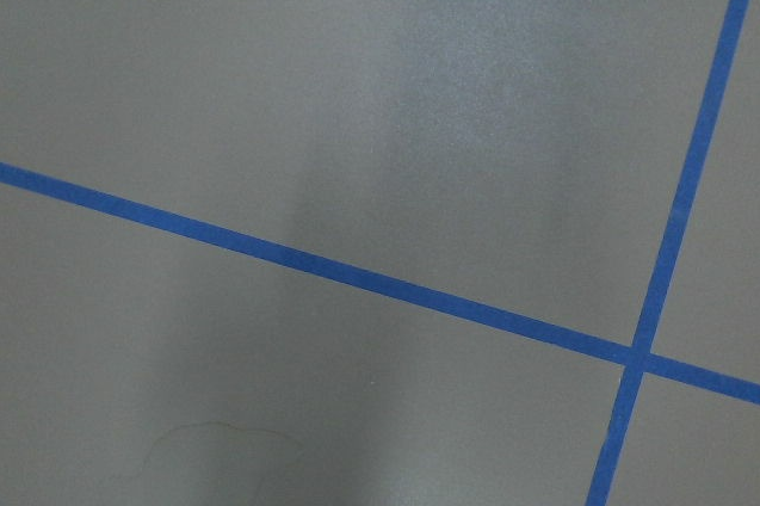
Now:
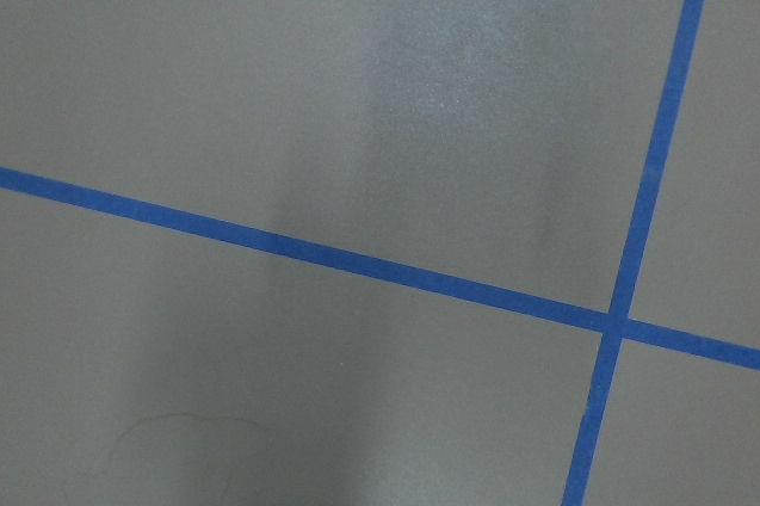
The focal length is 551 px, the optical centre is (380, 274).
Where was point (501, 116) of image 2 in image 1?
[536, 153]
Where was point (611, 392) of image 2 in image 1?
[630, 423]
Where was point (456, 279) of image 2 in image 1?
[485, 307]
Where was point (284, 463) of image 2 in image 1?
[311, 476]
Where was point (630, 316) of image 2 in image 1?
[653, 352]
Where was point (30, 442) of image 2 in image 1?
[70, 442]
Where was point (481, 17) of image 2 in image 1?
[520, 58]
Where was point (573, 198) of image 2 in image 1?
[601, 235]
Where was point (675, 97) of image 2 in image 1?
[704, 143]
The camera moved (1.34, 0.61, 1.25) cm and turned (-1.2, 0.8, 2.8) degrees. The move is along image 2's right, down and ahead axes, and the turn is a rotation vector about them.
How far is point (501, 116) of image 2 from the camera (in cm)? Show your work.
Match in image 1: (536, 153)
Lens distortion: small
Corrected for the turn = (536, 153) rotated by (1.2, -0.8, -2.8) degrees = (522, 134)
Shift in x = 522 - 501 = 21 px
Pixels from centre = 522 - 380 = 142 px
Depth = (focal length * move right - pixels from centre * move ahead) / shift = (551 * 1.34 - 142 * 1.25) / 21 = (738.34 - 177.5) / 21 = 560.84 / 21 = 26.7 cm
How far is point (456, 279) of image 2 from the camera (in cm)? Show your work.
Match in image 1: (485, 307)
Lens distortion: small
Corrected for the turn = (485, 307) rotated by (1.2, -0.8, -2.8) degrees = (478, 290)
Shift in x = 478 - 456 = 22 px
Pixels from centre = 478 - 380 = 98 px
Depth = (focal length * move right - pixels from centre * move ahead) / shift = (551 * 1.34 - 98 * 1.25) / 22 = (738.34 - 122.5) / 22 = 615.84 / 22 = 28.0 cm
